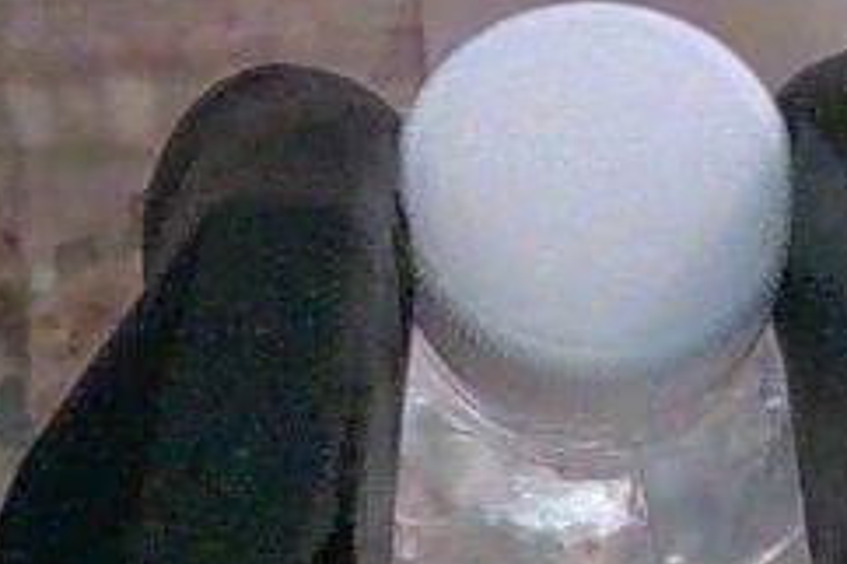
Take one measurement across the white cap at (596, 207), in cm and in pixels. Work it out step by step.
Actual size ≈ 2.8 cm
Edges: (596, 5), (596, 422)
Size in pixels = 422 - 5 = 417 px
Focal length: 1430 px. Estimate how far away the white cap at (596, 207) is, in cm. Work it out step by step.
Distance = focal length × actual size / size in pixels = 1430 × 2.8 / 417 = 9.6 cm
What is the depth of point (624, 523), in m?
0.11
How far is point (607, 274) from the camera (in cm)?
8.8
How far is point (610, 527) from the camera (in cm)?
11.3
